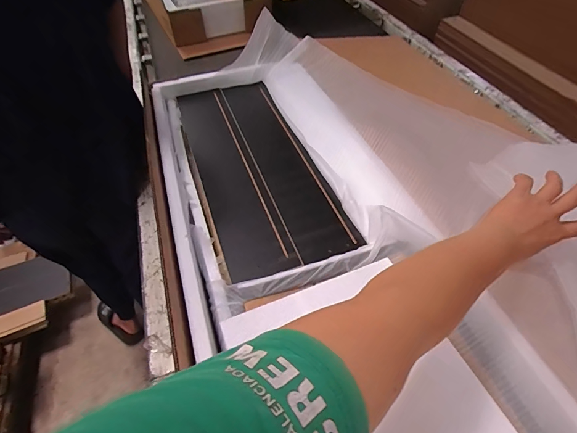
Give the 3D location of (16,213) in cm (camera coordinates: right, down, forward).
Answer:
(-64.0, -0.8, 81.0)

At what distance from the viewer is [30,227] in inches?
34.66

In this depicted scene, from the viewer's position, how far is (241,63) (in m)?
0.85

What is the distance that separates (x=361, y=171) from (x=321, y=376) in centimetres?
49.6

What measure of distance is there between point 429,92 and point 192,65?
2.484 feet

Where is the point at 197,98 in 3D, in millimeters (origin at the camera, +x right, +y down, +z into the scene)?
(-224, -290, 850)

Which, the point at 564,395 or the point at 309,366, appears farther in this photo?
the point at 564,395

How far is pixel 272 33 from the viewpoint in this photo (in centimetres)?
85.5

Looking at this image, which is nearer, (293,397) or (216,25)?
(293,397)

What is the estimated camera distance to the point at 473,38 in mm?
1403

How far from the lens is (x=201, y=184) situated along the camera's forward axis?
67.7 centimetres

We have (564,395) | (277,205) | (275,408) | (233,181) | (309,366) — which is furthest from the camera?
(233,181)

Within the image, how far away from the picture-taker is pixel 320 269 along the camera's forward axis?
518 millimetres

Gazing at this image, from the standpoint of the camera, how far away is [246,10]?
1.19 metres

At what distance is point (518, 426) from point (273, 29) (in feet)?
2.91

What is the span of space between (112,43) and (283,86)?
0.37 meters

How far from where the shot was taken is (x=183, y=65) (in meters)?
1.14

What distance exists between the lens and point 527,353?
0.40m

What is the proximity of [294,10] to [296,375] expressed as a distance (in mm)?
1331

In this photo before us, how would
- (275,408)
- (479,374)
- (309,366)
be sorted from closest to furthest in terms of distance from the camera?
(275,408) < (309,366) < (479,374)

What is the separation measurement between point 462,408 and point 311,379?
0.28 meters

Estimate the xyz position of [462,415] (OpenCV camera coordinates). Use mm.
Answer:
(186, 212, 368)

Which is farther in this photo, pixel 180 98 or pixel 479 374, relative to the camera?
pixel 180 98
